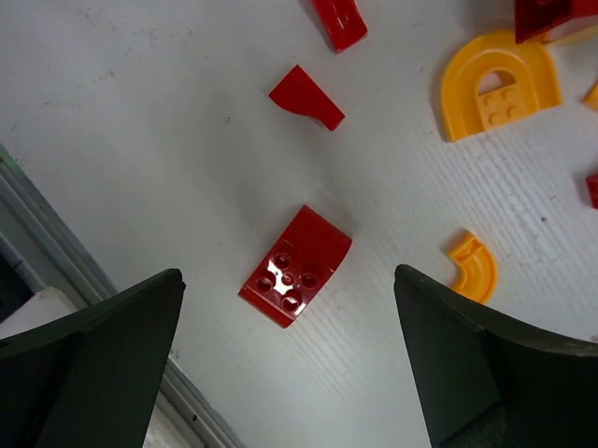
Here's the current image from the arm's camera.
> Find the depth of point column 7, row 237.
0.217 m, roughly.
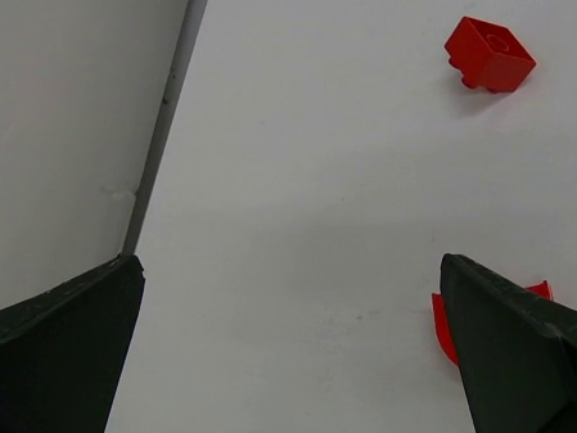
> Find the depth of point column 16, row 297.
0.399 m, roughly.
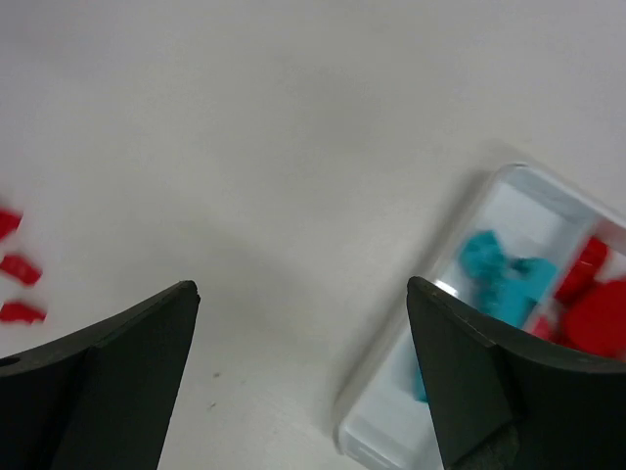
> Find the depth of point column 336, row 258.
0.348 m, roughly.
